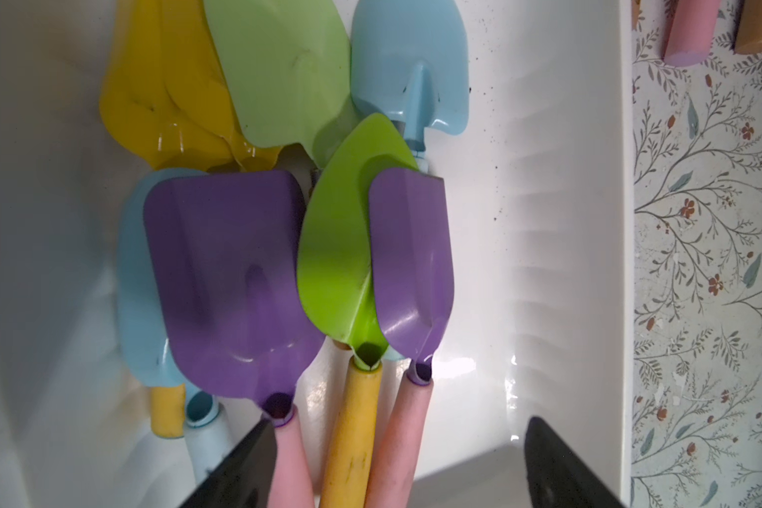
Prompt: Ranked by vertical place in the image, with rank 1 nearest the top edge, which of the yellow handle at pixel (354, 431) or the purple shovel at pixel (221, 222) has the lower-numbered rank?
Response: The purple shovel.

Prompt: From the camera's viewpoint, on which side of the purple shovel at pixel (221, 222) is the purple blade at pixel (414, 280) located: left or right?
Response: Right.

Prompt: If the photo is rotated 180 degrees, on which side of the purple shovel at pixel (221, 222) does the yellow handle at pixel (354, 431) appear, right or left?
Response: Left.

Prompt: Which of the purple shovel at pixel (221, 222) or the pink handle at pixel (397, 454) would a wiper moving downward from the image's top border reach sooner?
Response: The purple shovel.

